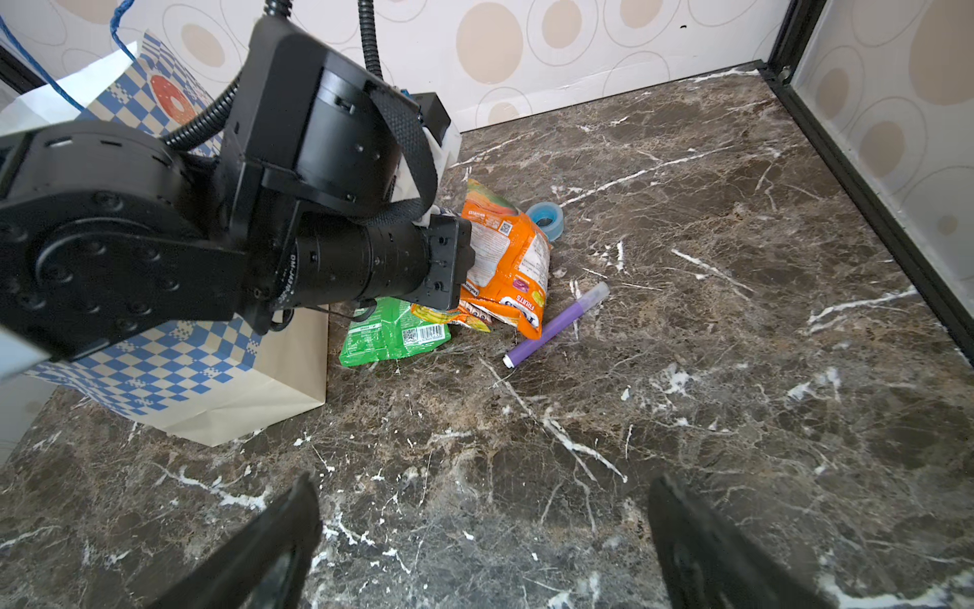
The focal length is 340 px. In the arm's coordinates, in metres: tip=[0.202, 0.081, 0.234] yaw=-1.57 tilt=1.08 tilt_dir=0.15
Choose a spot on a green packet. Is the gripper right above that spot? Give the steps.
Green packet: at (393, 335)
Where the gripper would land: (561, 525)
Error right in the image ≈ -0.147 m
Error up in the image ≈ 0.159 m
Image right, in the arm's axes = (cos(yaw), sin(yaw)) = (cos(-1.57), sin(-1.57)) = (0.001, -1.000)
Image up, in the arm's axes = (-sin(yaw), cos(yaw)) = (1.000, 0.001)
Move = error right · image right + error up · image up = -0.147 · (0.001, -1.000) + 0.159 · (1.000, 0.001) = (0.159, 0.147) m
Target = tip + move = (0.202, 0.081) + (0.159, 0.147) = (0.361, 0.228) m
Distance to move = √(0.159² + 0.147²) = 0.217 m
Lined up (within 0.02 m)? 0.217 ≥ 0.02, so no
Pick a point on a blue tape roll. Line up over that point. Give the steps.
Blue tape roll: at (546, 214)
Where the gripper would land: (561, 525)
Error right in the image ≈ 0.023 m (measured in the arm's xy plane; from this camera angle, the point appears left of the landing spot)
Error up in the image ≈ 0.311 m
Image right, in the arm's axes = (cos(yaw), sin(yaw)) = (cos(-1.57), sin(-1.57)) = (0.001, -1.000)
Image up, in the arm's axes = (-sin(yaw), cos(yaw)) = (1.000, 0.001)
Move = error right · image right + error up · image up = 0.023 · (0.001, -1.000) + 0.311 · (1.000, 0.001) = (0.311, -0.023) m
Target = tip + move = (0.202, 0.081) + (0.311, -0.023) = (0.513, 0.058) m
Distance to move = √(0.311² + (-0.023)²) = 0.312 m
Lined up to begin with (within 0.02 m)? 0.312 ≥ 0.02, so no
